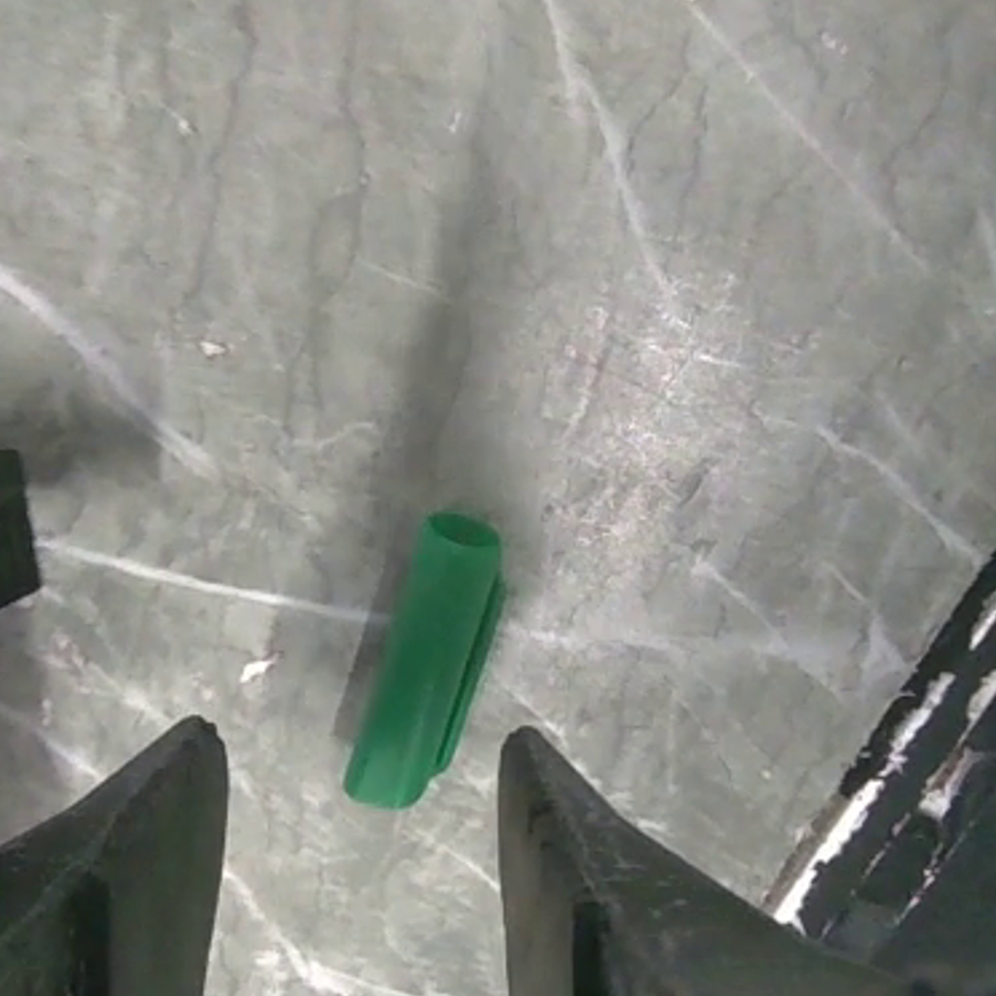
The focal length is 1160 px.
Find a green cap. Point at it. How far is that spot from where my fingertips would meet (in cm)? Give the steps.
Where the fingertips would meet: pixel (362, 740), depth ≈ 14.9 cm
Green cap: pixel (429, 657), depth ≈ 15.6 cm
Ahead = object depth - fingertip depth = 15.6 - 14.9 = 0.7 cm
Right of the fingertips ≈ 0.9 cm
Down from the fingertips ≈ -1.0 cm
Straight-line distance = √(ahead² + right² + down²) = √(0.7² + 0.9² + (-1.0)²) = 1.5 cm
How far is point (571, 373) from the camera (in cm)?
14.4
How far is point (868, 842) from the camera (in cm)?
18.1
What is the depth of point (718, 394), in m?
0.146
